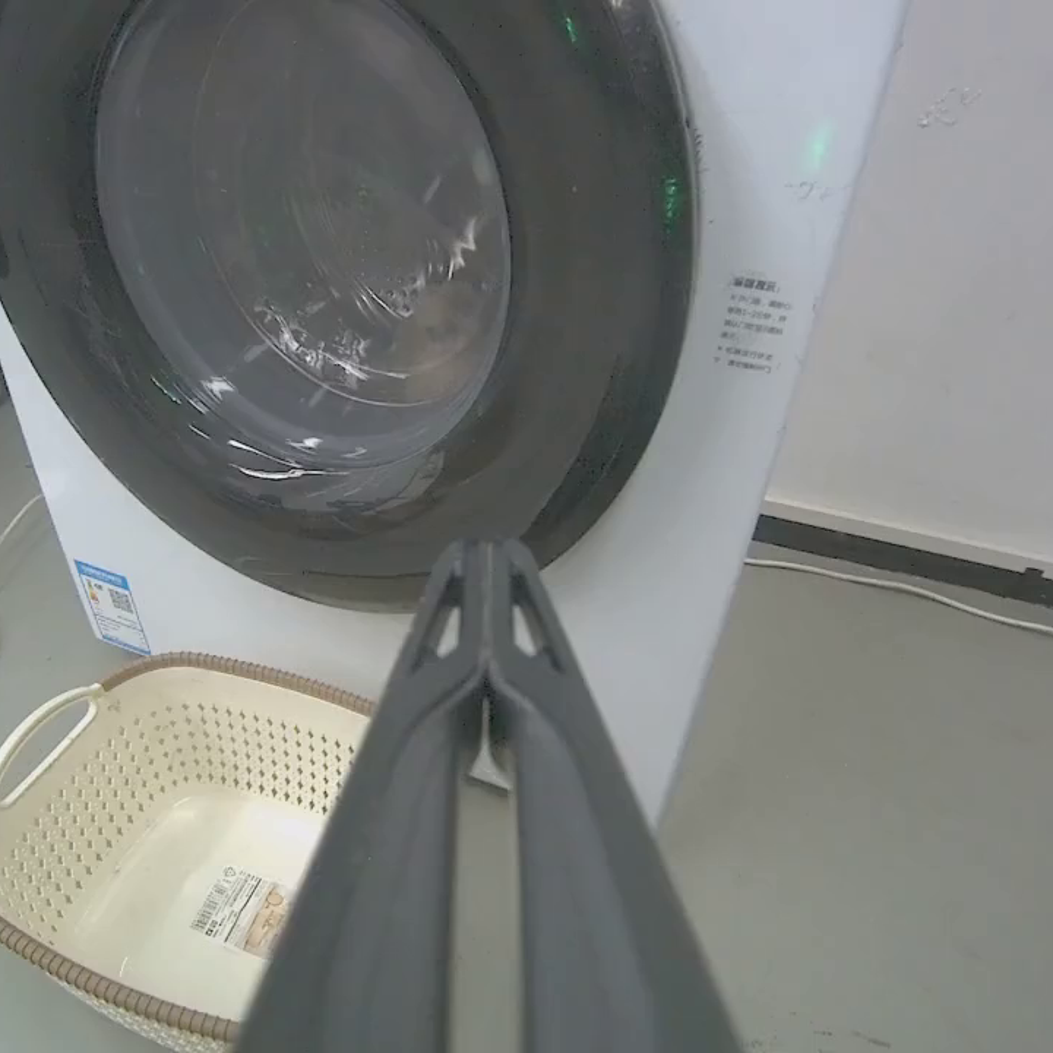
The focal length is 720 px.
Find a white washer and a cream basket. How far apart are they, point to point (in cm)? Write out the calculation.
White washer: at (293, 253), depth ≈ 49.2 cm
Cream basket: at (125, 867), depth ≈ 59.7 cm
Gap across the image ≈ 50.6 cm
Depth gap = 59.7 - 49.2 = 10.5 cm
Straight-line distance = √(gap across the image² + depth gap²) = √(50.6² + 10.5²) = 51.7 cm
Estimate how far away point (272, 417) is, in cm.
55.2
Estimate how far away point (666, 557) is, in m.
0.452
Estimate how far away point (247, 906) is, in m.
0.576
